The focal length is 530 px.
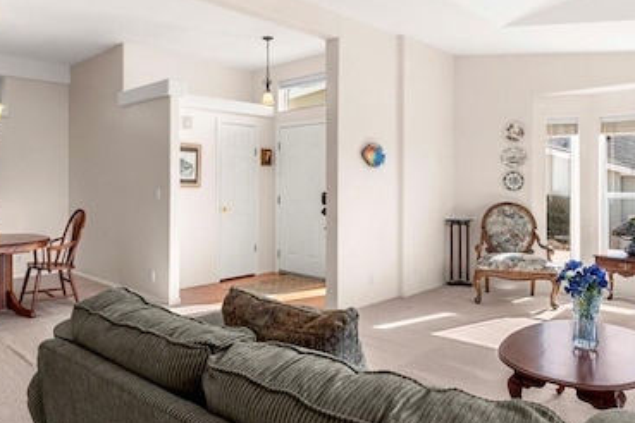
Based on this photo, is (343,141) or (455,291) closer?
(343,141)

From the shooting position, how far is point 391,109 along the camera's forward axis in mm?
5291

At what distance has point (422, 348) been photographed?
3956 millimetres

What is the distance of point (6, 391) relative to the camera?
306 centimetres

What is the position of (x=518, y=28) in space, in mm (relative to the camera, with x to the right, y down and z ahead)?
(1783, -1644, 4828)

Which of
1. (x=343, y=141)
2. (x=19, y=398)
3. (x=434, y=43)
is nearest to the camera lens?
(x=19, y=398)

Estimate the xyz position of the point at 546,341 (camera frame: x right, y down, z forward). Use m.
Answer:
(1.17, 0.66, 2.90)

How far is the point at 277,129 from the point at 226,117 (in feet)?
2.67

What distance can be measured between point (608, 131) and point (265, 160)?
3899 millimetres

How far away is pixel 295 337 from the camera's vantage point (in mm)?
1612

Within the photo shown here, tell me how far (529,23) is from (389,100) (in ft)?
4.50

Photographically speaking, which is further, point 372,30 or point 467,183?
point 467,183

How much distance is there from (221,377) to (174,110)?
4.30 metres

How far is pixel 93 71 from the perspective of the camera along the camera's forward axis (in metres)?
6.18

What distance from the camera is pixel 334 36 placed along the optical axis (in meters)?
4.58

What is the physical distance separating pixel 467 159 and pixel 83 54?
15.2 ft

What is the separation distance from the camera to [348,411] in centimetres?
97

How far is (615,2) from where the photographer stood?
4.42 meters

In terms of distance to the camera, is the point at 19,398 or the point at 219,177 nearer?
the point at 19,398

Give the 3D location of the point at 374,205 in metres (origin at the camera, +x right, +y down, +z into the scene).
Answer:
(0.53, -0.07, 5.16)

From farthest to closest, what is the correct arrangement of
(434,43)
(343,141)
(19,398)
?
(434,43) > (343,141) > (19,398)

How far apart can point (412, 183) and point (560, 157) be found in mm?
1837

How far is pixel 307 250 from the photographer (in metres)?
6.74
